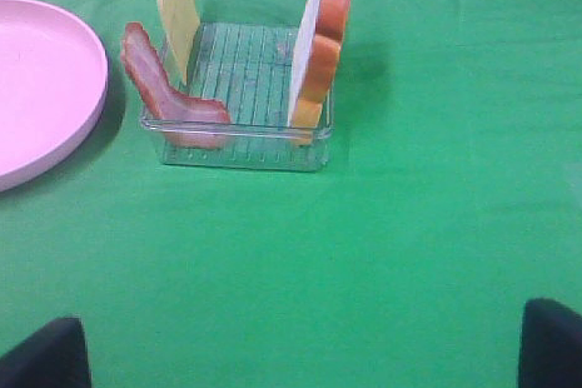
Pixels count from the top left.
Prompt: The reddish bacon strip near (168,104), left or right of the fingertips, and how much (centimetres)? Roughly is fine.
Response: Close to 8cm to the left.

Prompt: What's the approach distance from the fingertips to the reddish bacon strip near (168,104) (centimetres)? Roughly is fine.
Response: Roughly 34cm.

